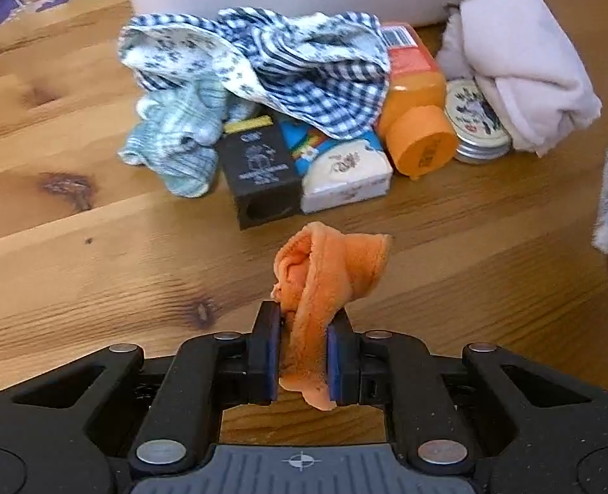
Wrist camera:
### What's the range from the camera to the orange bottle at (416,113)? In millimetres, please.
About 241 mm.

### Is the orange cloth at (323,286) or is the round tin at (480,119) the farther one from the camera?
The round tin.

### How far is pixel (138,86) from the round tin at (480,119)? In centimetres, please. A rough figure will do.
About 22 cm.

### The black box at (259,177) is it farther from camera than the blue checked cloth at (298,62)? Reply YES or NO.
YES.

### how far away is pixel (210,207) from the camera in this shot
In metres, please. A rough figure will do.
About 0.26 m.

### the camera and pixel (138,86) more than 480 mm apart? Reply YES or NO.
NO.

